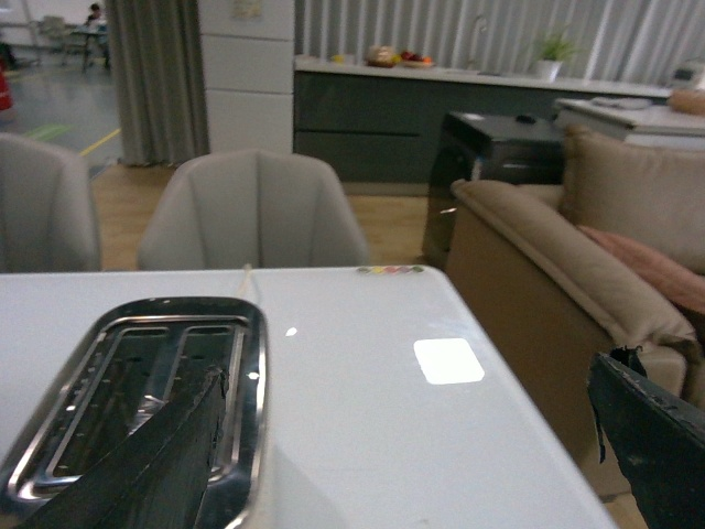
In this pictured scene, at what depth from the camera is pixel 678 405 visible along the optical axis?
0.260 feet

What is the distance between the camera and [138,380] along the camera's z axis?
339mm

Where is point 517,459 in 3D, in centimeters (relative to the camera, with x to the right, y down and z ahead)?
(19.3, 22.5, 51.8)

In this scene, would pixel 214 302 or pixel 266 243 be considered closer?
pixel 214 302

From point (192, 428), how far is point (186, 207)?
0.939 meters

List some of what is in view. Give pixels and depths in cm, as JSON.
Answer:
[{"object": "sofa", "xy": [550, 277], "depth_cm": 127.0}]

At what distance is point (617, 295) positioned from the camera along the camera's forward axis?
1.076m

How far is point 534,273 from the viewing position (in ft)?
4.402

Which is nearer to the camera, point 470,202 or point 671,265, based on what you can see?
point 671,265

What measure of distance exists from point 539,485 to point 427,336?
0.269m

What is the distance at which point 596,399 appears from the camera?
3.85 inches

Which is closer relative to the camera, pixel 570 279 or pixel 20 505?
pixel 20 505

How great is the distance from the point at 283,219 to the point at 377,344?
462 millimetres

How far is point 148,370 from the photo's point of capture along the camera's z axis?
13.34 inches

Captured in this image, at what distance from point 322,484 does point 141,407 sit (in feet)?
0.804

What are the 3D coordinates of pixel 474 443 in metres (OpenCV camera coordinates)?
(0.146, 0.212, 0.533)

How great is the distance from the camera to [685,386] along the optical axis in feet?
3.445

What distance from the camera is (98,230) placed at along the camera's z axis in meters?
0.908
